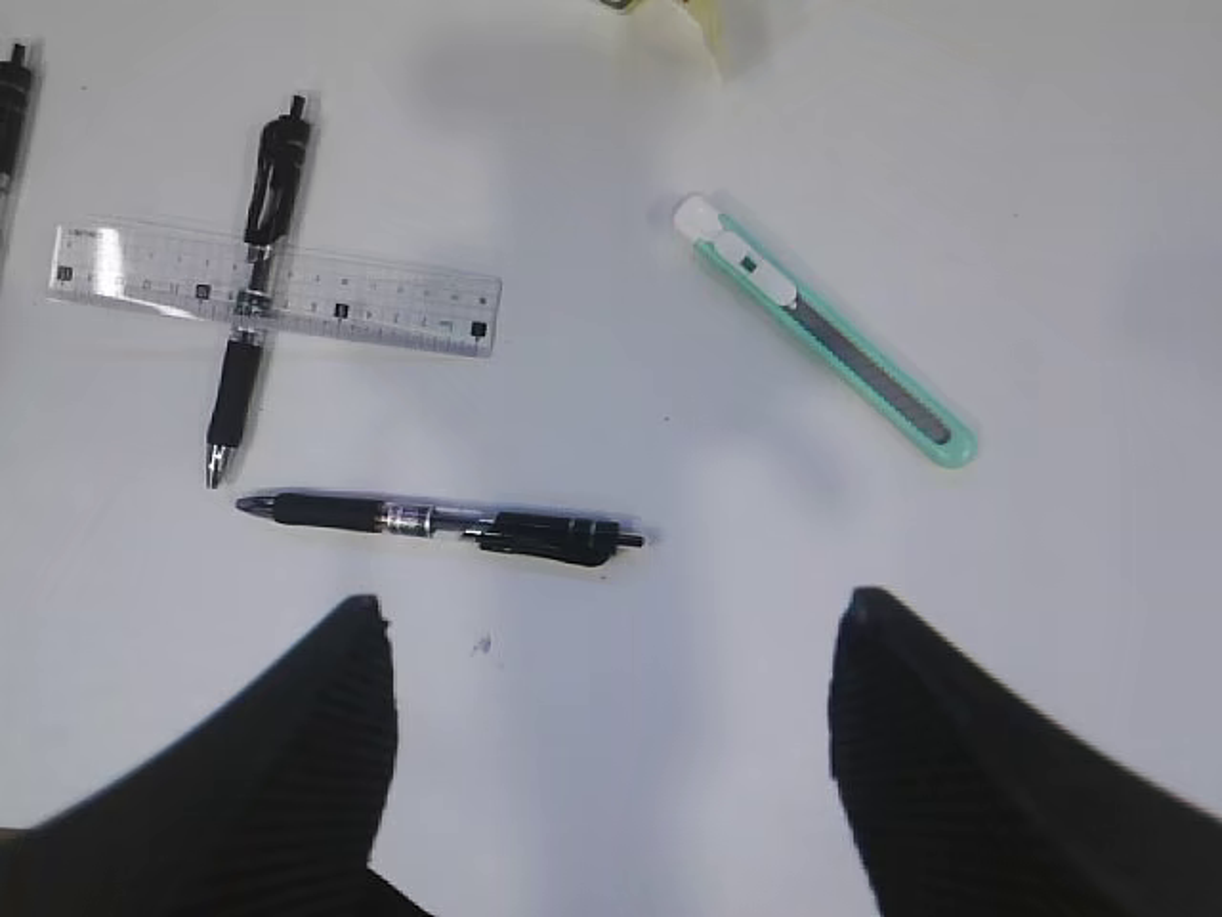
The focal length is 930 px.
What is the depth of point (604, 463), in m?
0.330
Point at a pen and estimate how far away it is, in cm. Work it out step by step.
Location: (554, 535)
Opposite edges: (252, 494), (634, 548)
Span in the image = sqrt((634 - 252)^2 + (548 - 494)^2) = 386 px
Physical span ≈ 14.2 cm
Depth = focal length * physical span / span in the image = 930 * 14.2 / 386 = 34.2 cm
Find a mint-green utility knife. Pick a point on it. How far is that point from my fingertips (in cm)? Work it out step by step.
Where the fingertips would meet: pixel (605, 619), depth ≈ 12.1 cm
Mint-green utility knife: pixel (722, 243), depth ≈ 31.8 cm
Ahead = object depth - fingertip depth = 31.8 - 12.1 = 19.7 cm
Right of the fingertips ≈ 3.8 cm
Down from the fingertips ≈ -8.6 cm
Distance = sqrt(ahead^2 + right^2 + down^2) = sqrt(19.7^2 + 3.8^2 + (-8.6)^2) = 21.8 cm
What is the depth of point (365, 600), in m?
0.337
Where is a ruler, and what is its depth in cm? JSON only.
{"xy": [155, 268], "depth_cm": 35.5}
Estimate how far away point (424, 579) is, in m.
0.335
